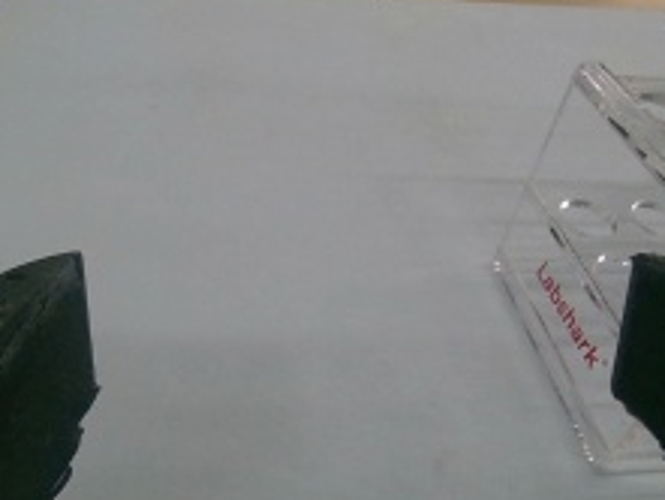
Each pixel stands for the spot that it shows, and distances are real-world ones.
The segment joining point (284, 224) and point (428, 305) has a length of 6 centimeters.
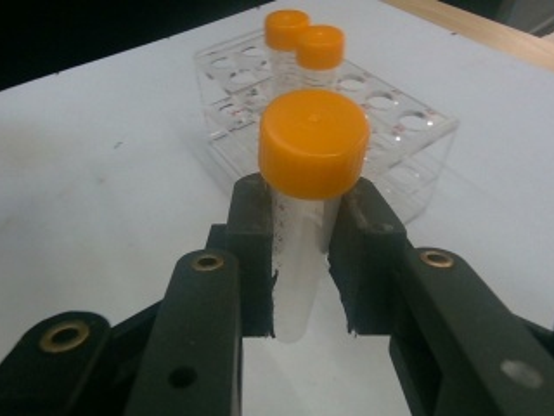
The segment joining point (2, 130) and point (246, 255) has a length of 35 centimeters.
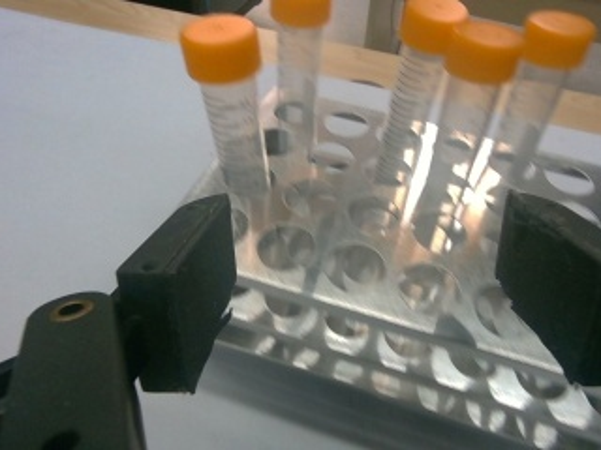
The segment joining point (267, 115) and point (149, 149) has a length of 13 centimeters.
